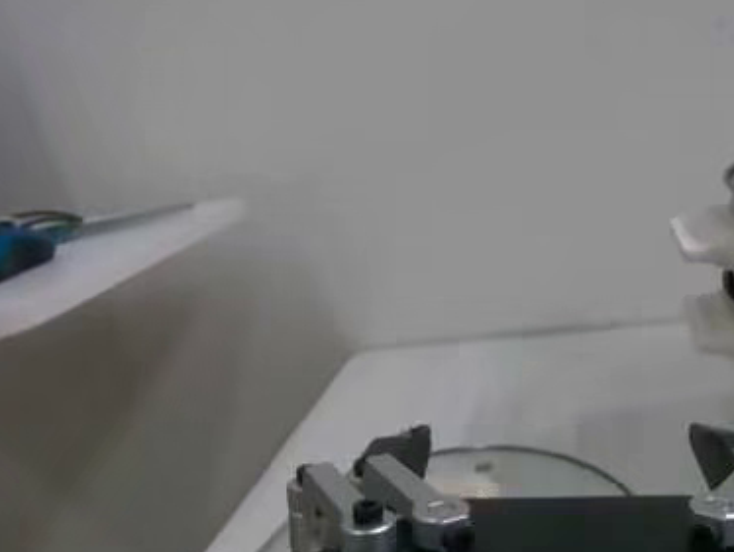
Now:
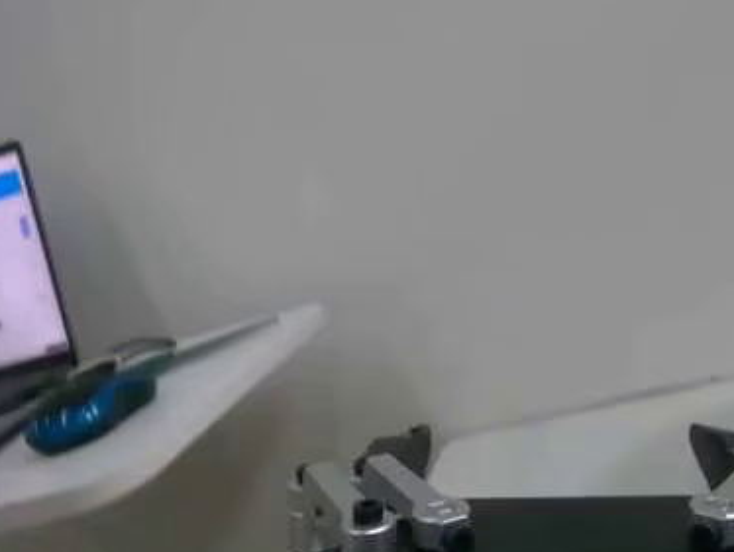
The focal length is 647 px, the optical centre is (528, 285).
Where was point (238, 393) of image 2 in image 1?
[141, 265]
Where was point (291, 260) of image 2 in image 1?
[214, 153]
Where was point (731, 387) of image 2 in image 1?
[628, 333]
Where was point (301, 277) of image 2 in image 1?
[223, 172]
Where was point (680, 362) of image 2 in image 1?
[585, 304]
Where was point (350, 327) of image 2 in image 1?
[268, 229]
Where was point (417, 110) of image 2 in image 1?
[360, 19]
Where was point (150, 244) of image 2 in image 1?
[64, 115]
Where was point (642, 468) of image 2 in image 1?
[533, 392]
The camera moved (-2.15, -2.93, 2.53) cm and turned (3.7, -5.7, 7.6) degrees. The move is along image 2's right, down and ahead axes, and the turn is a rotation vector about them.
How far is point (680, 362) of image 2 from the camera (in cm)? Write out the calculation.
Match in image 1: (585, 304)
Lens distortion: small
Corrected for the turn = (585, 304) rotated by (-3.7, 5.7, -7.6) degrees = (656, 334)
Parallax in y = 334 − 362 = -28 px
Pixels from centre = 334 − 285 = 49 px
Depth = (focal length × move down − pixels from centre × move ahead) / parallax = (647 × (-2.93) − 49 × 2.53) / (-28) = (-1895.71 − 123.97) / (-28) = -2019.68 / (-28) = 72.1 cm
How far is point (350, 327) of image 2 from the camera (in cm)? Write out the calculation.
Match in image 1: (268, 229)
Lens distortion: small
Corrected for the turn = (268, 229) rotated by (-3.7, 5.7, -7.6) degrees = (338, 301)
Parallax in y = 301 − 327 = -26 px
Pixels from centre = 301 − 285 = 16 px
Depth = (focal length × move down − pixels from centre × move ahead) / parallax = (647 × (-2.93) − 16 × 2.53) / (-26) = (-1895.71 − 40.48) / (-26) = -1936.19 / (-26) = 74.5 cm
